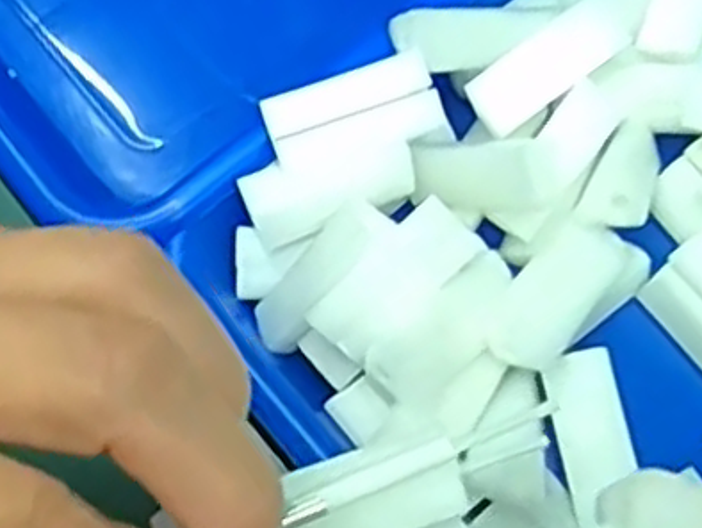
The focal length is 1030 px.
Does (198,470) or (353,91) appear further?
(353,91)

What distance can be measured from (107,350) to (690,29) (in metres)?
0.221

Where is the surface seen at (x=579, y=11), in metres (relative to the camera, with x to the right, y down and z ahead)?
(0.063, -0.070, 0.285)

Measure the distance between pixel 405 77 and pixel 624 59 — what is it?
0.074 meters

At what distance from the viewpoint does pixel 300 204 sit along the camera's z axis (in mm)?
279

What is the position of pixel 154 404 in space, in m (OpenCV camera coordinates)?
(-0.028, 0.020, 0.146)

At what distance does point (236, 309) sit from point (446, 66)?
9.0cm

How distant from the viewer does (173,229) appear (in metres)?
0.284

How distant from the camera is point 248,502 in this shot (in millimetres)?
153

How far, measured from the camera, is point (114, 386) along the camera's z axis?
0.144 meters

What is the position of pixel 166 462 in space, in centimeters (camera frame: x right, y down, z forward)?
(-2.6, 2.8, 14.8)

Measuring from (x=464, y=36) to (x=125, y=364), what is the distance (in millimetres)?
170

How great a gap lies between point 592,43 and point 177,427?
0.186 meters

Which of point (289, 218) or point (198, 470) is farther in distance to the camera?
point (289, 218)

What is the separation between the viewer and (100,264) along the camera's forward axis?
6.32 inches

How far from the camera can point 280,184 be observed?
0.916 ft

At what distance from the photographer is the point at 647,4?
30.5 cm

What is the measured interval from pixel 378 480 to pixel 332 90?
0.125m

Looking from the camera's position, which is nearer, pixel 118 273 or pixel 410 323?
pixel 118 273

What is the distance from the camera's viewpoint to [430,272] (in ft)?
0.874

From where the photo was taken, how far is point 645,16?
0.995ft
